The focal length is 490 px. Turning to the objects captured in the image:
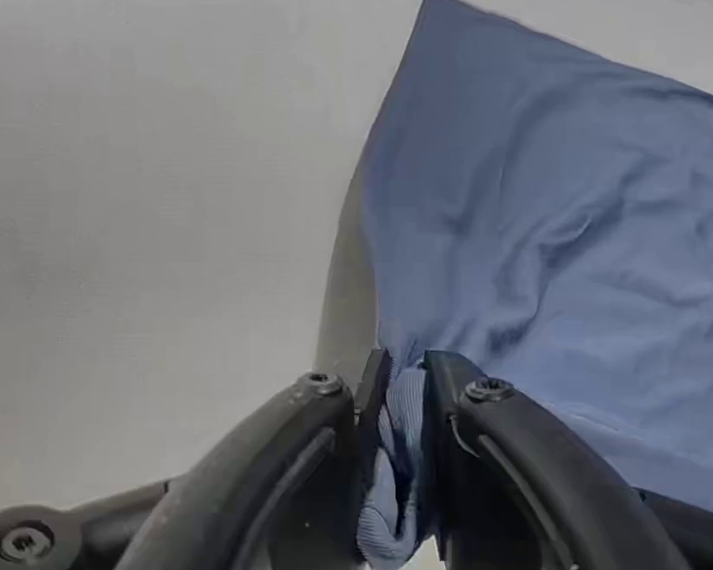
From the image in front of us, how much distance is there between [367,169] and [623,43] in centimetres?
41.2

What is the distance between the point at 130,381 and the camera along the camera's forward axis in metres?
0.196

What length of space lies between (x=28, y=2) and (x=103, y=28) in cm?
9.6

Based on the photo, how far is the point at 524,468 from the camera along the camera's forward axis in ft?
0.241

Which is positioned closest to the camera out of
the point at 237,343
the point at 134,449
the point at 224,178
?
the point at 134,449

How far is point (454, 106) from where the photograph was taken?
324 millimetres

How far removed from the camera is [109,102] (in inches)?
10.77

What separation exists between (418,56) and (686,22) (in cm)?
59.4

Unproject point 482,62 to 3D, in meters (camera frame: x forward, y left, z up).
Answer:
(0.363, -0.102, 0.179)

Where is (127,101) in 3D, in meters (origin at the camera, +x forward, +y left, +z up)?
(0.276, 0.147, 0.106)

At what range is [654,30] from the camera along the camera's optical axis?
52.3 centimetres

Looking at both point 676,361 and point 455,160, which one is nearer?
point 676,361

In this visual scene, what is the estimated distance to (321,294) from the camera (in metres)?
0.234

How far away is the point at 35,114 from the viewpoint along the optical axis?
0.256 metres

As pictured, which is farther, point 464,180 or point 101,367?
point 464,180

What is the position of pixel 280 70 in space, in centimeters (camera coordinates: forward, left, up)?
(31.9, 5.6, 14.6)

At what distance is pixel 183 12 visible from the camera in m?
0.339

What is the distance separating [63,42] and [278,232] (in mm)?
235

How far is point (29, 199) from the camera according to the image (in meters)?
0.228

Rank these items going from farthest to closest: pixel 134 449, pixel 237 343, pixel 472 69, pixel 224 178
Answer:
pixel 472 69
pixel 224 178
pixel 237 343
pixel 134 449

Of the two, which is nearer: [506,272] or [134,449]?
[134,449]

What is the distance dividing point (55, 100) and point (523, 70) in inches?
14.12
